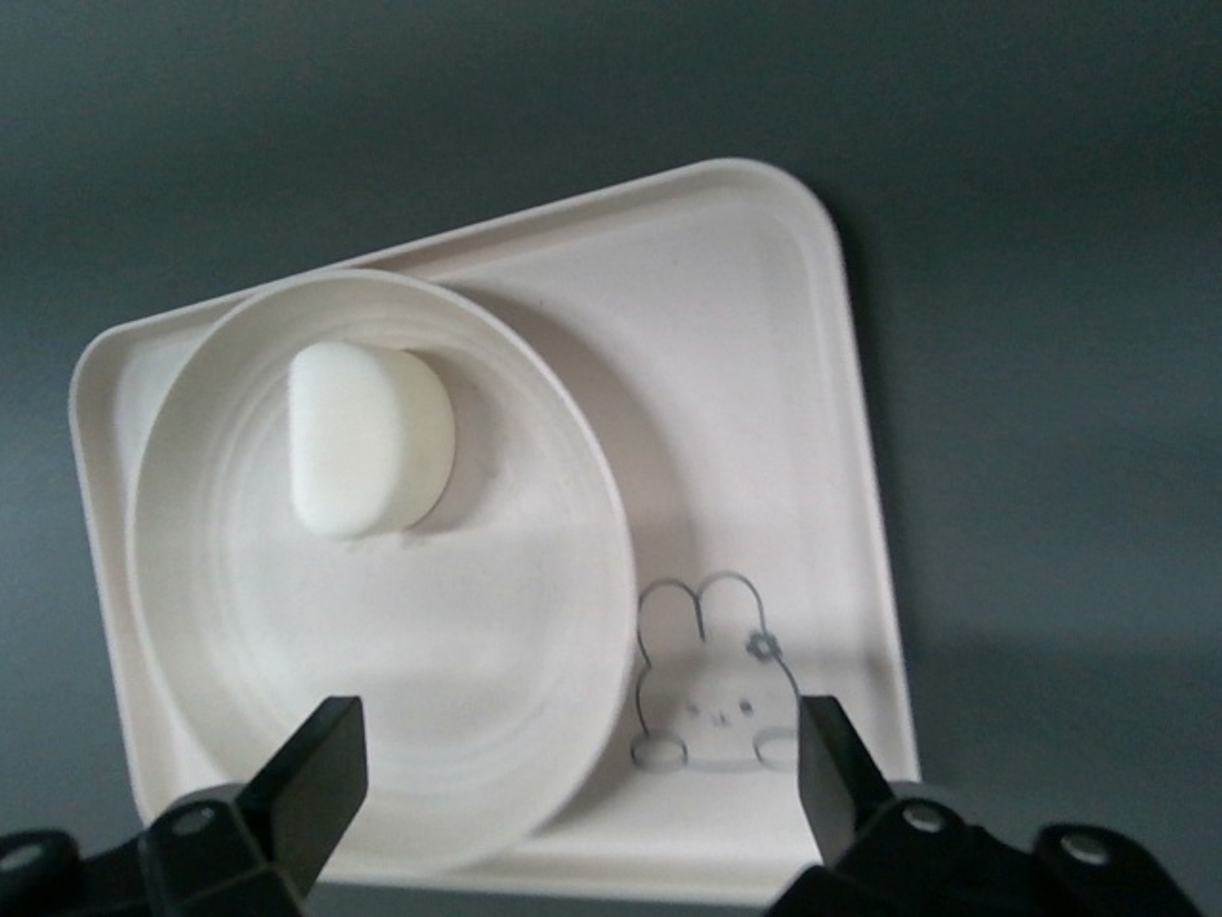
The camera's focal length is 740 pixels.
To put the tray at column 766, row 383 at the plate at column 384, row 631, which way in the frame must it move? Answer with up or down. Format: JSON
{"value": "down"}
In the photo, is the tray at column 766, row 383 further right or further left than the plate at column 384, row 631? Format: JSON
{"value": "right"}
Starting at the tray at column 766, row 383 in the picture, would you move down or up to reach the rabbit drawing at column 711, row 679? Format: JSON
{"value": "down"}
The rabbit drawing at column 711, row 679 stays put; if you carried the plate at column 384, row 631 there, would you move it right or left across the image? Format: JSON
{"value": "right"}
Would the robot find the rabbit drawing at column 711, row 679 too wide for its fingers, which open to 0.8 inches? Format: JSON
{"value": true}
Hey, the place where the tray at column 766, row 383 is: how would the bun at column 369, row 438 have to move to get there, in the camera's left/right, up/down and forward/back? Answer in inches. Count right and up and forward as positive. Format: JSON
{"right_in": 4.6, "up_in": 0.6, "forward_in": 0.0}
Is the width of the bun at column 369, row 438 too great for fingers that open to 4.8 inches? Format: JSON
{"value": false}
